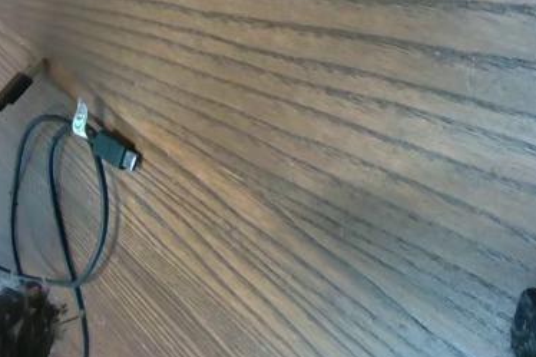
- Give the horizontal offset in the image from the fingertips to the small pale tag @ (79, 125). Answer in a sentence.
- The left-right offset of the small pale tag @ (79, 125) with respect to the end effector is 11.0 cm to the left.
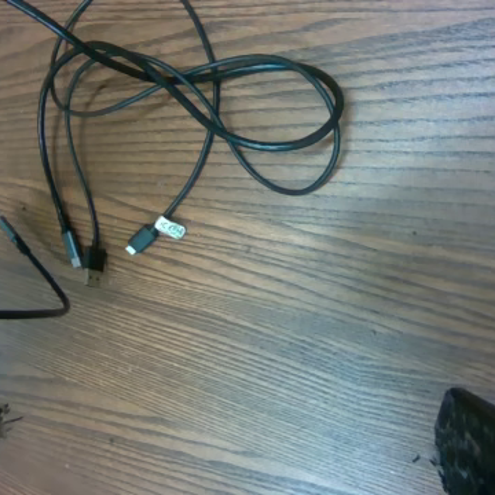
- Give the horizontal offset in the image from the fingertips to the small plug @ (142, 239). Answer in a sentence.
- The left-right offset of the small plug @ (142, 239) with respect to the end effector is 5.9 cm to the left.
